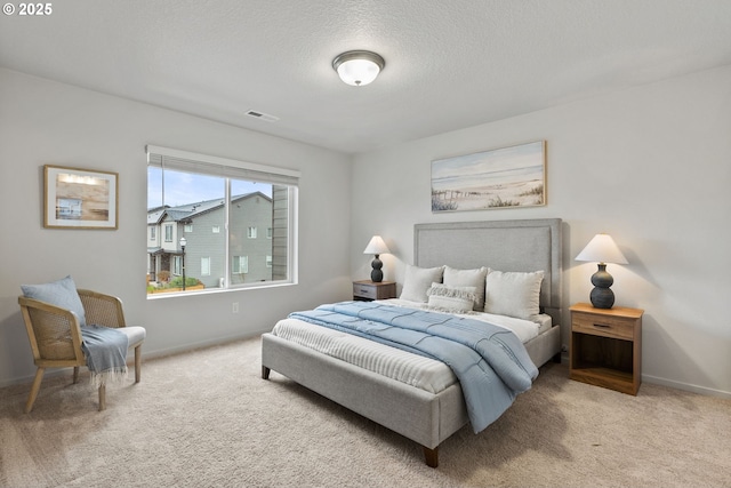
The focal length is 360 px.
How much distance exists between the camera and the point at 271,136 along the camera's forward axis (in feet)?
14.9

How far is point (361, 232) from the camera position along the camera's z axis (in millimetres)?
5406

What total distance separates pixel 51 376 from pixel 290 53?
332 centimetres

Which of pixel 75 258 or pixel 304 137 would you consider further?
pixel 304 137

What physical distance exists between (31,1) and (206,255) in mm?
2553

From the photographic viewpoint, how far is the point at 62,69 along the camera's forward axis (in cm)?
282

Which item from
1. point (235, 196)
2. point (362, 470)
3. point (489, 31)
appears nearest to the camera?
point (362, 470)

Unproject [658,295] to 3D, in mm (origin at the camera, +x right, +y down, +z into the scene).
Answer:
(2485, 436, 3018)

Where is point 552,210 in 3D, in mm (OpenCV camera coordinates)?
(1887, -335, 3594)

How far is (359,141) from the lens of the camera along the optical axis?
15.8ft

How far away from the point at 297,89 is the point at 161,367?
2.85 m

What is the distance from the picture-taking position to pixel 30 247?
2955 mm

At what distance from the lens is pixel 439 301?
3.51 m

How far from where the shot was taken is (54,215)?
3.04 m

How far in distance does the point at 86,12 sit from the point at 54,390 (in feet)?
8.94

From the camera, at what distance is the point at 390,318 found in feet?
9.47

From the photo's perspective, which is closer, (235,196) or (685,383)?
(685,383)

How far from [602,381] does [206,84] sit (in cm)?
419

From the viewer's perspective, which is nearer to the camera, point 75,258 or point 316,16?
point 316,16

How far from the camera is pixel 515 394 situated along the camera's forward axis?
2.31m

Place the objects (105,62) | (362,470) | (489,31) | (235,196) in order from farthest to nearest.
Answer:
(235,196) > (105,62) > (489,31) > (362,470)

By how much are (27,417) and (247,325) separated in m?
2.16

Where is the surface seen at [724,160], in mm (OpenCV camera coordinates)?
(2787, -647, 2760)
